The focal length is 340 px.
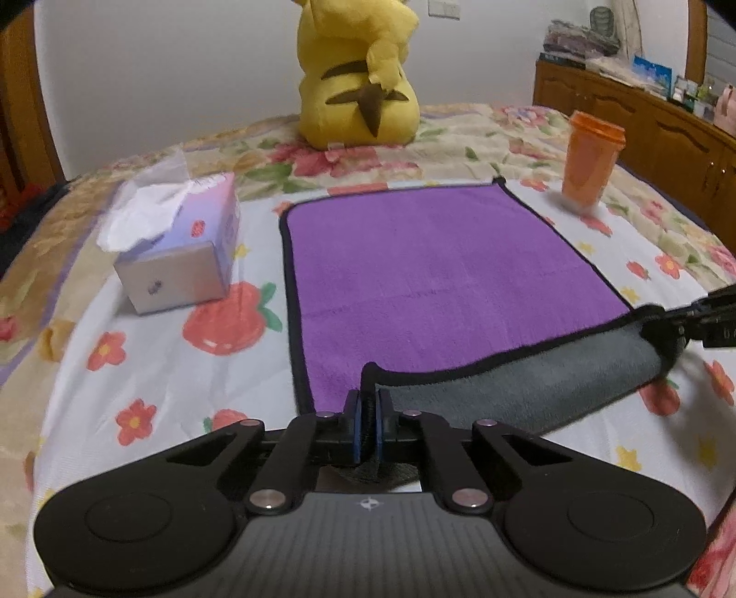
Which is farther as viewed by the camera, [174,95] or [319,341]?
[174,95]

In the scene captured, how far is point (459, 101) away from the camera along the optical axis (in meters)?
1.494

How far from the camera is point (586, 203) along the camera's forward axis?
0.377 meters

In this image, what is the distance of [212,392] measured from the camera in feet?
0.648

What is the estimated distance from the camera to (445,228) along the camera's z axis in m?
0.333

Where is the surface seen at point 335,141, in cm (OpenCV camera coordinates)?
(-6.8, -32.2, 56.0)

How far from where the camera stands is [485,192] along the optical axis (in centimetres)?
40.3

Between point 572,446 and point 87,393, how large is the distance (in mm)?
333

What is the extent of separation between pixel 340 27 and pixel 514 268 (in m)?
0.495

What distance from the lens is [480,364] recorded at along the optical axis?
0.205m

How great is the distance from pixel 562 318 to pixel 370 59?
19.94 inches

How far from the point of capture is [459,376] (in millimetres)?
196

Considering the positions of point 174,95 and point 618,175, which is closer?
point 618,175

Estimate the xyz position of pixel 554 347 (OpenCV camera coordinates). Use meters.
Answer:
(0.126, 0.020, 0.212)

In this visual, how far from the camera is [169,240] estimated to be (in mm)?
223

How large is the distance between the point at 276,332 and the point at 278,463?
17.2cm

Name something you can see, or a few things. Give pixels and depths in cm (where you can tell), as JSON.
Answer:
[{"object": "yellow plush toy", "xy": [359, 78], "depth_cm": 49.2}, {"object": "orange lidded cup", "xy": [589, 166], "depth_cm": 34.2}, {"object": "tissue box", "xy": [184, 249], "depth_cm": 22.2}, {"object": "purple towel", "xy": [442, 267], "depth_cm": 28.5}, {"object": "wooden dresser", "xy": [644, 124]}]
